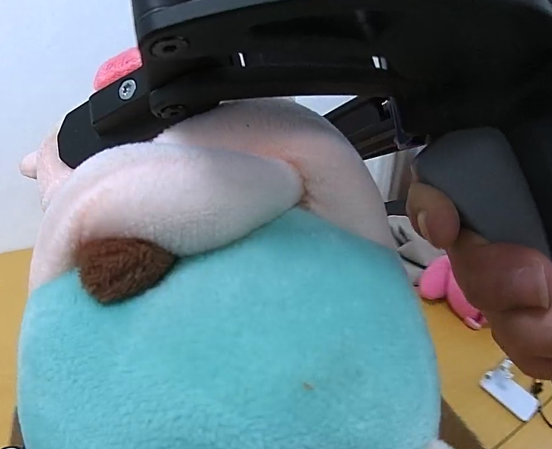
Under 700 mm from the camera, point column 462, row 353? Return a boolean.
True
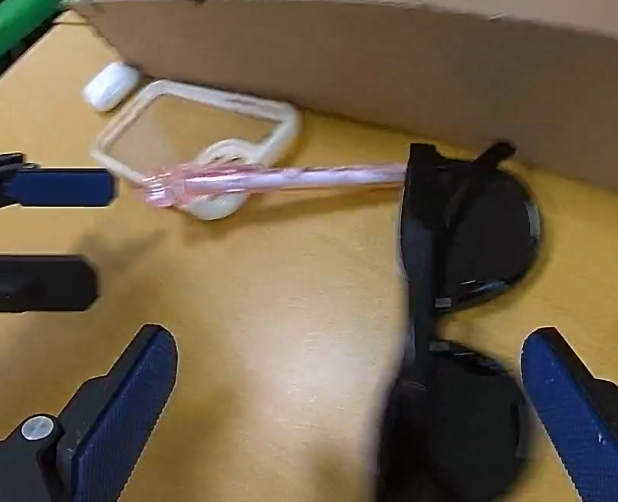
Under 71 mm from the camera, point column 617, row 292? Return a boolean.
False
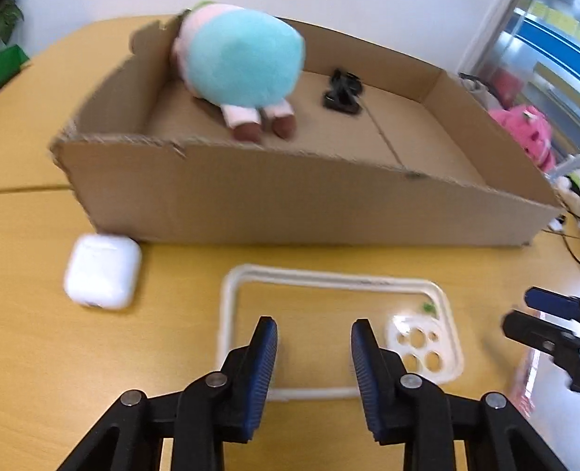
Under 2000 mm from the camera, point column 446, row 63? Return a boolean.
True
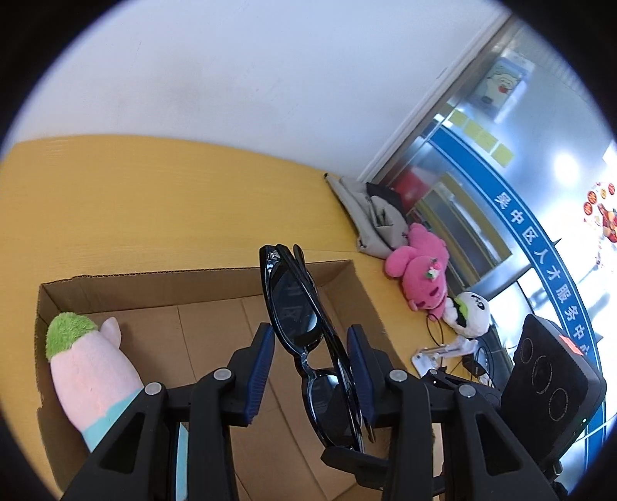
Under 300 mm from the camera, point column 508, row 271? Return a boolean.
False
